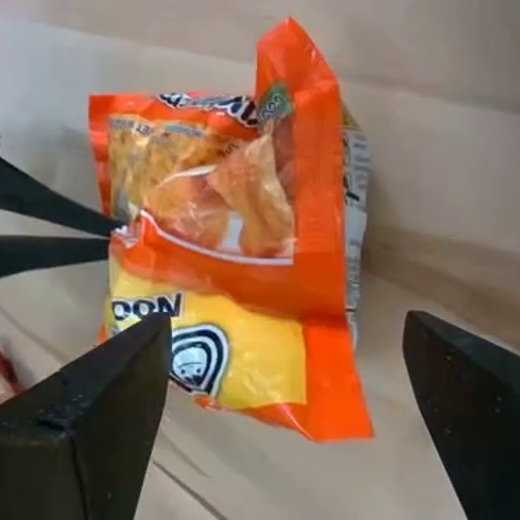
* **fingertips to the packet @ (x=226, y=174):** 4.9 centimetres
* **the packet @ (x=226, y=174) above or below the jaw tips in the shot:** above
